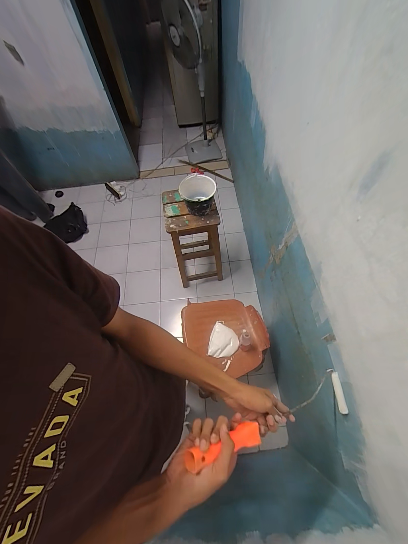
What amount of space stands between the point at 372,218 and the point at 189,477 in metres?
0.61

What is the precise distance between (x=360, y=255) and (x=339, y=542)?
0.73m

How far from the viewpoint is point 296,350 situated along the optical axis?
1028 millimetres

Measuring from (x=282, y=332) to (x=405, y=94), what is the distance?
1.05m

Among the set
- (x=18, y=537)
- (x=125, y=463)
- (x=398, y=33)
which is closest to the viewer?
(x=18, y=537)

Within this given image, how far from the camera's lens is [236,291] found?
67.50 inches

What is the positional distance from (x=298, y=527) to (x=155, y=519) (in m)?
0.60

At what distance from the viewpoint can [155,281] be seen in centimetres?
180.3

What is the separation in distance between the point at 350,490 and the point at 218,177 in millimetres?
2488

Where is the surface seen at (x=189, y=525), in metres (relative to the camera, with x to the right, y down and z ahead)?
(-0.047, 0.823, 0.664)

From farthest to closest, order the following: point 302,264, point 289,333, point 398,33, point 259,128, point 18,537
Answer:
1. point 259,128
2. point 289,333
3. point 302,264
4. point 398,33
5. point 18,537

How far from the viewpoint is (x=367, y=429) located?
0.56 meters

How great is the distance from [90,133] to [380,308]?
2239 mm

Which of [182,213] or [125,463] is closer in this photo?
[125,463]

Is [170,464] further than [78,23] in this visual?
No

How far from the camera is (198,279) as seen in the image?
1684mm

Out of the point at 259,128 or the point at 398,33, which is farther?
the point at 259,128

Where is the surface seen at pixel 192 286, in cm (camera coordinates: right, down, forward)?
(-9.2, 12.4, 175.1)

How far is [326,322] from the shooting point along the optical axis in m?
0.72

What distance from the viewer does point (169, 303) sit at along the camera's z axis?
172.9 cm

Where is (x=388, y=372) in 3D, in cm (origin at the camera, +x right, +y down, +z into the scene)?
(42.8, 23.5, 47.6)

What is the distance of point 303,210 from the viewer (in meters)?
0.82

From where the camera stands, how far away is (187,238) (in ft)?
6.12
